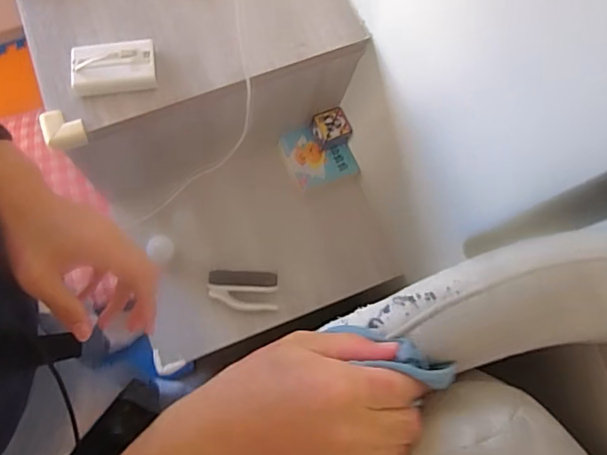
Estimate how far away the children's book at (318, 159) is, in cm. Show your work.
Endpoints: (286, 166), (348, 145)
Actual size ≈ 13.0 cm
Size in the image = √((348 − 286)² + (166 − 145)²) = 65 px
Focal length ≈ 490 px
Depth = focal length × actual size / size in the image = 490 × 13.0 / 65 = 98.0 cm
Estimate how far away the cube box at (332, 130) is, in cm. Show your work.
Endpoints: (313, 135), (349, 121)
Actual size ≈ 7.7 cm
Size in the image = √((349 − 313)² + (135 − 121)²) = 39 px
Depth = focal length × actual size / size in the image = 490 × 7.7 / 39 = 96.7 cm
